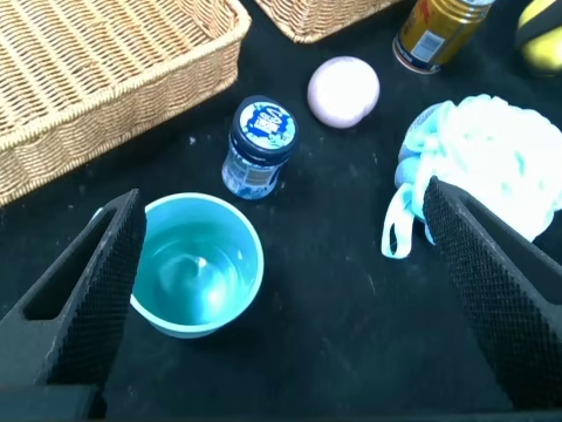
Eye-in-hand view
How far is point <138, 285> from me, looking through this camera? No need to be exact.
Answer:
In this image, the depth of point <138, 285> is roughly 26 centimetres.
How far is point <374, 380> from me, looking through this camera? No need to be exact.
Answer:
In this image, the depth of point <374, 380> is roughly 30 centimetres.
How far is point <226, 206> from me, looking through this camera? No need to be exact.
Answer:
In this image, the depth of point <226, 206> is roughly 22 centimetres.
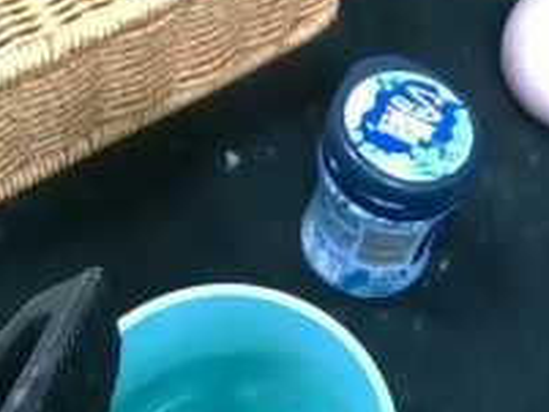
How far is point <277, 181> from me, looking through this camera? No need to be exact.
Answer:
In this image, the depth of point <277, 181> is roughly 35 centimetres.
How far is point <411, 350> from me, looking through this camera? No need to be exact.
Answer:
In this image, the depth of point <411, 350> is roughly 32 centimetres.
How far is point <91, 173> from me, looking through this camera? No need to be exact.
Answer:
In this image, the depth of point <91, 173> is roughly 34 centimetres.
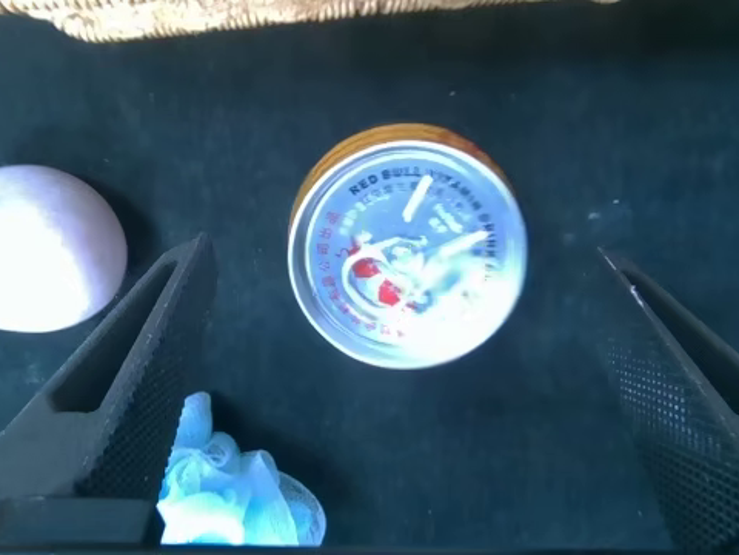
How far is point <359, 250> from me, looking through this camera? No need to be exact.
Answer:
In this image, the depth of point <359, 250> is roughly 13 centimetres.
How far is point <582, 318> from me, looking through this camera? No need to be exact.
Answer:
In this image, the depth of point <582, 318> is roughly 22 centimetres.
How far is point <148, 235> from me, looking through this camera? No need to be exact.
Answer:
In this image, the depth of point <148, 235> is roughly 22 centimetres.
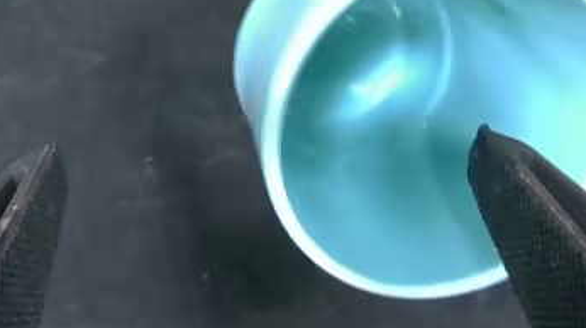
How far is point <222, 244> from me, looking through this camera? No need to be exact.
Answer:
In this image, the depth of point <222, 244> is roughly 22 centimetres.
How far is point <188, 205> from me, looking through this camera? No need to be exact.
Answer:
In this image, the depth of point <188, 205> is roughly 21 centimetres.
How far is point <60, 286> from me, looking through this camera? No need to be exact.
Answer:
In this image, the depth of point <60, 286> is roughly 21 centimetres.
